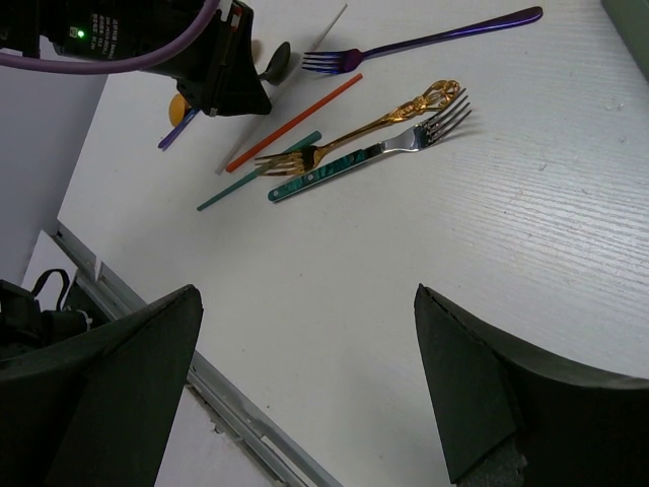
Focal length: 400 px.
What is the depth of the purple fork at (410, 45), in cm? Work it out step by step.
Actual size ≈ 22.3 cm
Edges: (302, 67), (536, 20)
Apparent size = sqrt((536 - 302)^2 + (67 - 20)^2) = 239 px
Depth = focal length * actual size / apparent size = 400 * 22.3 / 239 = 37.3 cm
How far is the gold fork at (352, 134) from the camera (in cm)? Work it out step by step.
Actual size ≈ 21.0 cm
Edges: (264, 173), (459, 89)
Apparent size = sqrt((459 - 264)^2 + (173 - 89)^2) = 212 px
Depth = focal length * actual size / apparent size = 400 * 21.0 / 212 = 39.6 cm
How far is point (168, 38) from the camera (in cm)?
31.0
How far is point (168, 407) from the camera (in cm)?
11.8
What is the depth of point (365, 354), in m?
0.33
